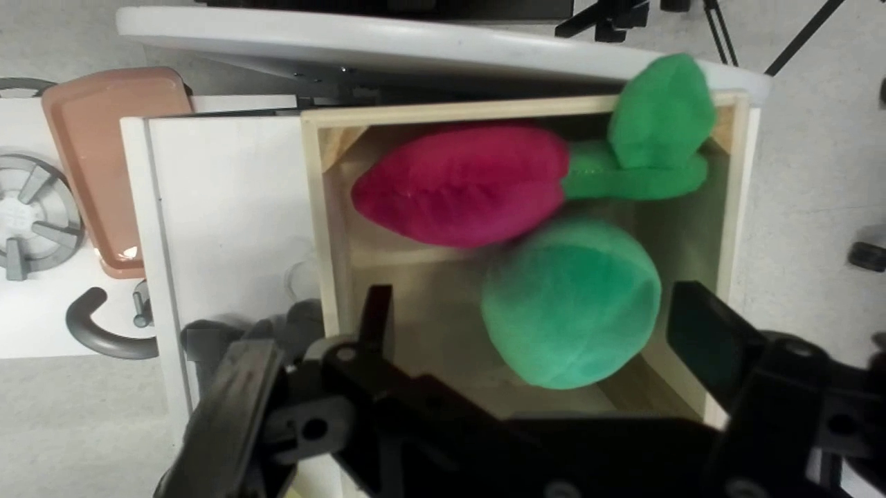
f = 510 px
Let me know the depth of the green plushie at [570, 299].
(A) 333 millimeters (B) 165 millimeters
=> (B) 165 millimeters
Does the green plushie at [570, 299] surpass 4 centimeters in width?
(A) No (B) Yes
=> (B) Yes
